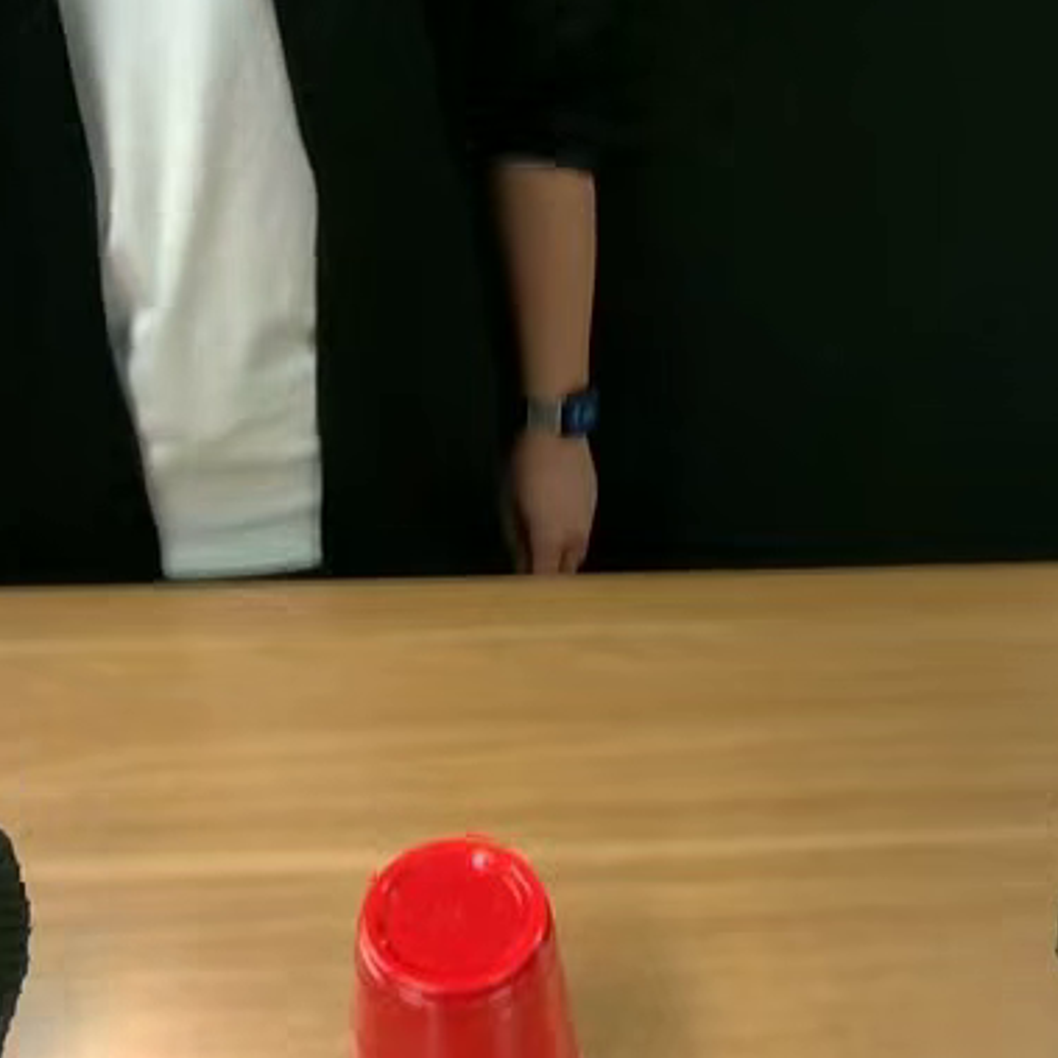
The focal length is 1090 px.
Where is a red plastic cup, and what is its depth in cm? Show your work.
Pixel: (464, 1053)
Edges: (358, 993), (565, 993)
Size in pixels = 565 - 358 = 207 px
Physical size ≈ 6.7 cm
Depth = focal length * physical size / size in pixels = 1090 * 6.7 / 207 = 35.3 cm
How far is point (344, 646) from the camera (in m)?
0.660
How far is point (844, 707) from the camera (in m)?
0.604
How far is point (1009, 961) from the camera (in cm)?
46.0
